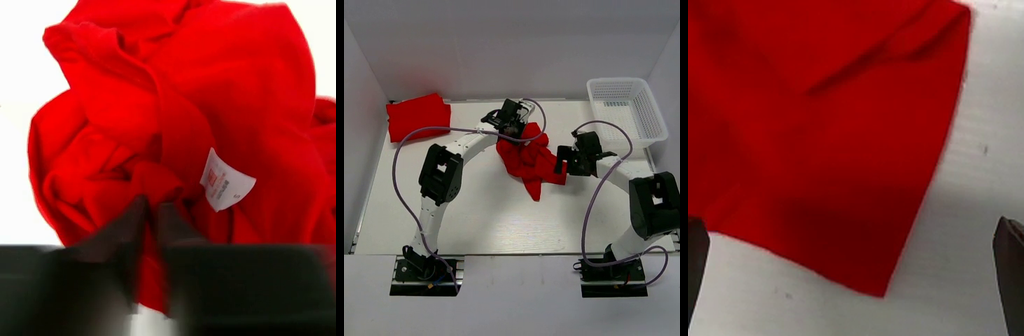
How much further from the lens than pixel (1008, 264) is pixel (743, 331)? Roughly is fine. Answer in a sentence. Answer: Relative to pixel (1008, 264), pixel (743, 331) is further back by 3 inches.
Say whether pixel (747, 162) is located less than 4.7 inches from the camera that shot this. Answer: No.
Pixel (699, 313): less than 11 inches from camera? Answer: Yes.
